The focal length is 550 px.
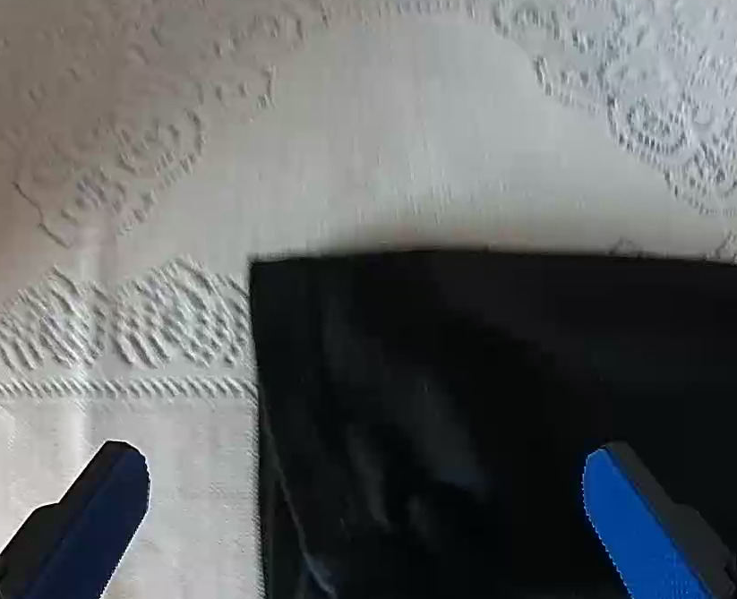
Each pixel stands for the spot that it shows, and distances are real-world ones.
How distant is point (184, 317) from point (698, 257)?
0.187 metres

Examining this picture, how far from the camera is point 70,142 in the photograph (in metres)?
0.194

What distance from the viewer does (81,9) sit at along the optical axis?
215mm

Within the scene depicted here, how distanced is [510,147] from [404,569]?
14.8cm

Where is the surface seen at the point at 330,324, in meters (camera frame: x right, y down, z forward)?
(-0.011, 0.008, 0.166)

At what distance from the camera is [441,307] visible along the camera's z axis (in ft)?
0.545

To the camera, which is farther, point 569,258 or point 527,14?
point 527,14

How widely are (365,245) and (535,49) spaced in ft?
0.377

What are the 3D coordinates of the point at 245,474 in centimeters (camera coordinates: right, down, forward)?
(-3.8, 5.4, 16.3)

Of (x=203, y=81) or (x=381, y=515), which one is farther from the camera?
(x=203, y=81)

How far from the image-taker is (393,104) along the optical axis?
199mm

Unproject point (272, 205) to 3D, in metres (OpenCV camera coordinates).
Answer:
(-0.033, -0.032, 0.188)

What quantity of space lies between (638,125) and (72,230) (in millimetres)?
225

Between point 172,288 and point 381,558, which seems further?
point 172,288

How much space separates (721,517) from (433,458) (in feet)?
0.328

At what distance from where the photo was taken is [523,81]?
8.03 inches

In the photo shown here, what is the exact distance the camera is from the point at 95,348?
6.81 inches

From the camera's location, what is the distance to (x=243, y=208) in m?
0.187

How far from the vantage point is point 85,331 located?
174mm

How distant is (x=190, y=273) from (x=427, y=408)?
90 mm

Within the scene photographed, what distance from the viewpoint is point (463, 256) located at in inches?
6.72
